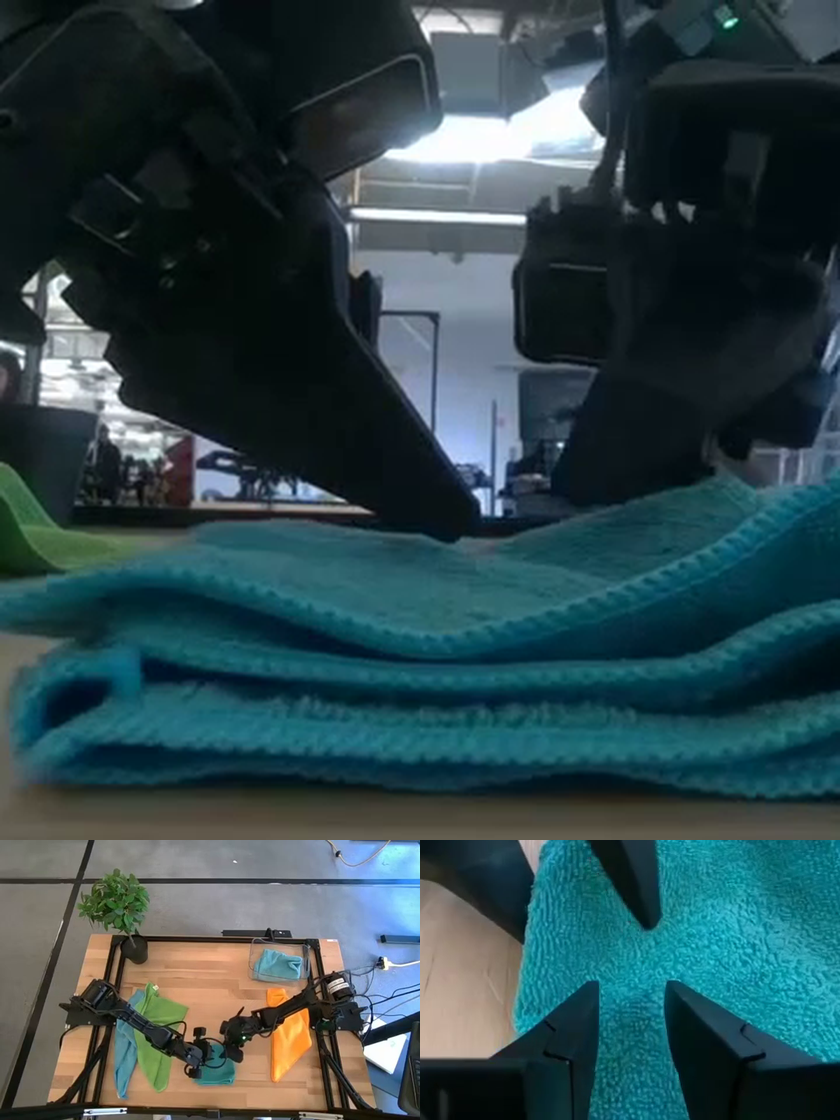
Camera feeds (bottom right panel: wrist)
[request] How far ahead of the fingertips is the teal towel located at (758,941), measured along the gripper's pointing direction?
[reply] 3.3 centimeters
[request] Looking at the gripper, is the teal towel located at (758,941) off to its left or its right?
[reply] Right
